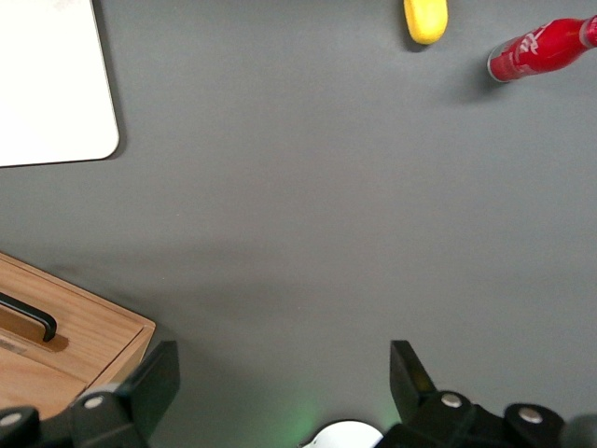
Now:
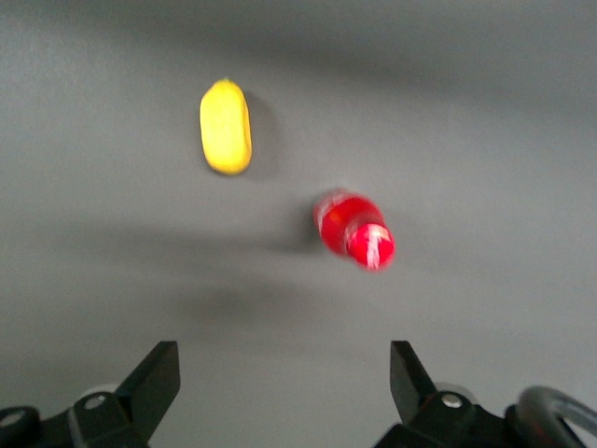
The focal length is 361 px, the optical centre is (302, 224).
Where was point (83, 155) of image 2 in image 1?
[312, 55]
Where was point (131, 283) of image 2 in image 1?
[356, 146]
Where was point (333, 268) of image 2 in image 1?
[505, 107]
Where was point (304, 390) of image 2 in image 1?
[490, 207]
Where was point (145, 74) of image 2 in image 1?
out of view
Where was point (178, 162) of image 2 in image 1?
[382, 46]
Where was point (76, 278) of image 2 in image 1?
[318, 150]
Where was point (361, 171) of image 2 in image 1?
[521, 24]
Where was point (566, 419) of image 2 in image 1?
on the gripper
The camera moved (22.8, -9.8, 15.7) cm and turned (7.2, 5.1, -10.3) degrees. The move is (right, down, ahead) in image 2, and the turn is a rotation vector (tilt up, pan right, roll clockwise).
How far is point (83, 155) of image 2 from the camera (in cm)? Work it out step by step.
Match in image 1: (312, 55)
Lens distortion: small
Corrected for the turn = (312, 55) rotated by (-7.2, -5.1, 10.3) degrees = (305, 109)
Shift in x = 305 - 83 = 222 px
Pixels from centre = 305 - 302 = 3 px
Depth = (focal length · move right - pixels from centre · move ahead) / shift = (361 · 22.8 - 3 · 15.7) / 222 = (8230.8 - 47.1) / 222 = 8183.7 / 222 = 36.9 cm
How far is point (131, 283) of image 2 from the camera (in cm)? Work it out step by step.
Match in image 1: (356, 146)
Lens distortion: small
Corrected for the turn = (356, 146) rotated by (-7.2, -5.1, 10.3) degrees = (332, 201)
Shift in x = 332 - 131 = 201 px
Pixels from centre = 332 - 302 = 30 px
Depth = (focal length · move right - pixels from centre · move ahead) / shift = (361 · 22.8 - 30 · 15.7) / 201 = (8230.8 - 471) / 201 = 7759.8 / 201 = 38.6 cm
